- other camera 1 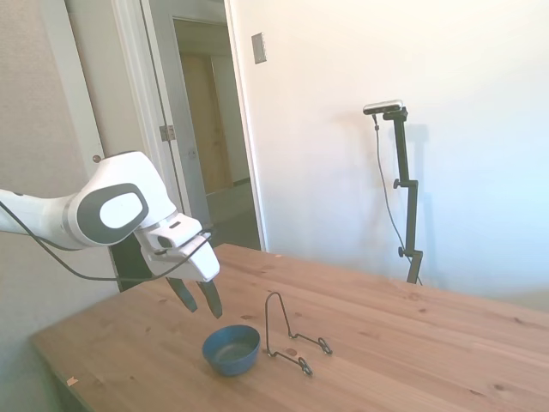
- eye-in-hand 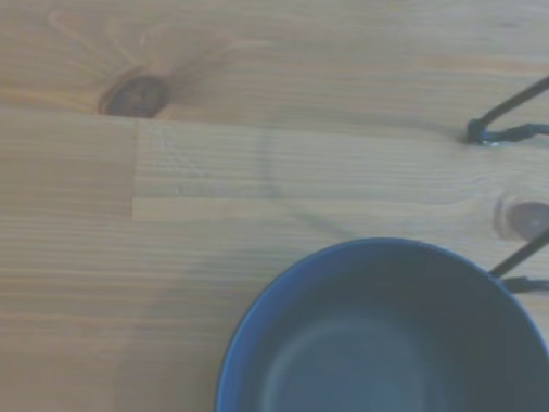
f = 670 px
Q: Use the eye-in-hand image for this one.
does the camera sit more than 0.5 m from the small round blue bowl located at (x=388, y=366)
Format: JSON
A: {"value": false}
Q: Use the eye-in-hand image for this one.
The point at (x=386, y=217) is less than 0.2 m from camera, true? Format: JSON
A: {"value": false}
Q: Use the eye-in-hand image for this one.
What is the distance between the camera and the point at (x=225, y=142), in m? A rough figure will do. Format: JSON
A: {"value_m": 0.30}
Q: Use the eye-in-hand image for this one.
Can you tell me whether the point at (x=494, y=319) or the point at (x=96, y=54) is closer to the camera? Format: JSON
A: {"value": "point at (x=494, y=319)"}
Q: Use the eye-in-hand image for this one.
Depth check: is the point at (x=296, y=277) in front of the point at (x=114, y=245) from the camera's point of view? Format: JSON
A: {"value": true}
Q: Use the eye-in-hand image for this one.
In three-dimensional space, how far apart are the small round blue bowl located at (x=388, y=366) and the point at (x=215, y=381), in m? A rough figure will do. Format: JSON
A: {"value_m": 0.07}
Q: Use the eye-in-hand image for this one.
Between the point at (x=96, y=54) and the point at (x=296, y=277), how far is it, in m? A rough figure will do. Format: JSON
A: {"value_m": 0.14}
